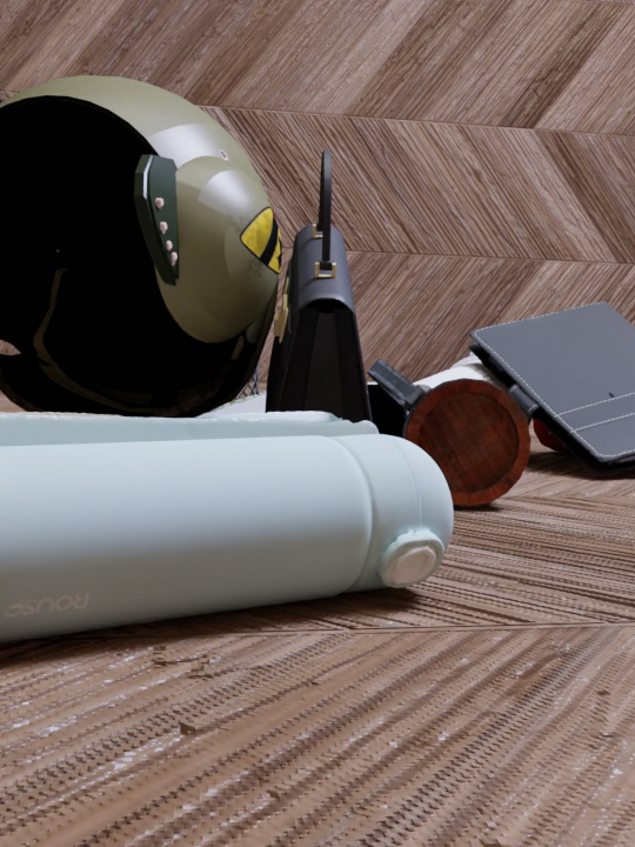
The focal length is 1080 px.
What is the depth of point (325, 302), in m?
0.647
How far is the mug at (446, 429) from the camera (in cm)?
72.8
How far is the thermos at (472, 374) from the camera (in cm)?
98.3
